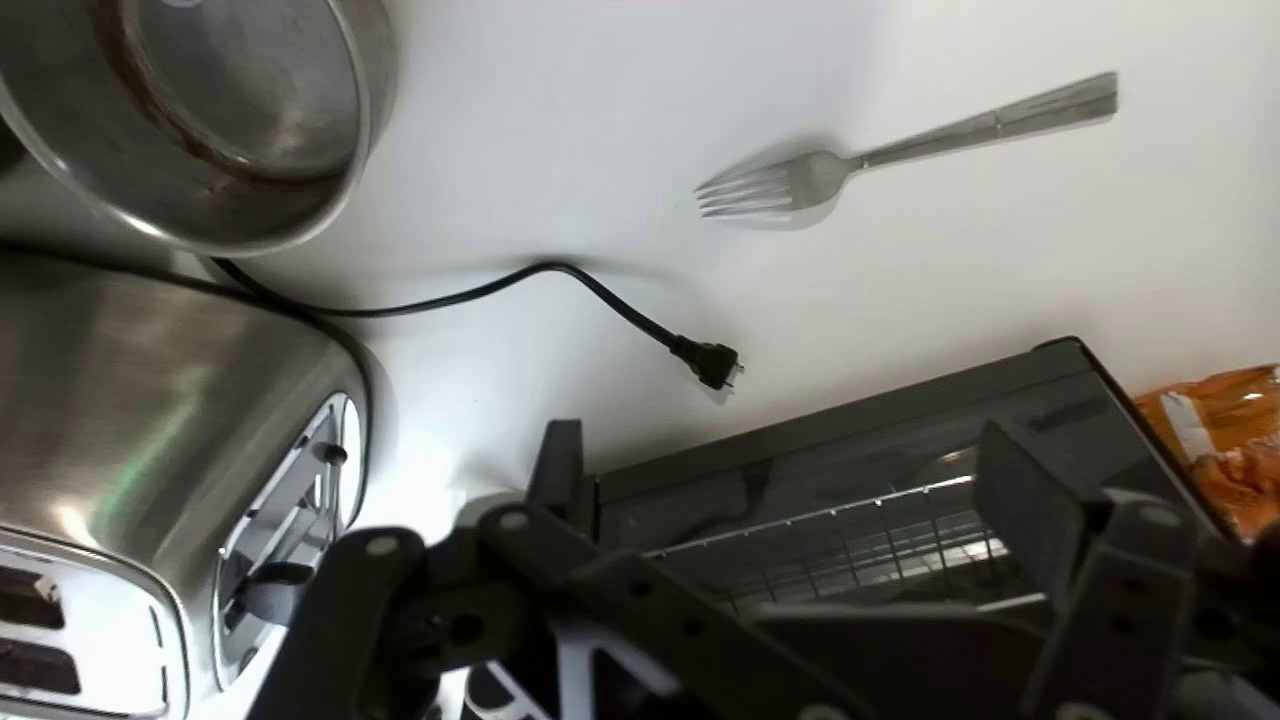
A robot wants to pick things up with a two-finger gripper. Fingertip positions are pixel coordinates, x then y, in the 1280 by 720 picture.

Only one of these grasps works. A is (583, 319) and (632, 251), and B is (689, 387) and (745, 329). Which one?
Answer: B

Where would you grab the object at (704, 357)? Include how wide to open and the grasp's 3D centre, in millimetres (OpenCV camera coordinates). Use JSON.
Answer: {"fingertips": [[634, 343], [663, 304]], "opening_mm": 32, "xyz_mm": [3, -23, 439]}

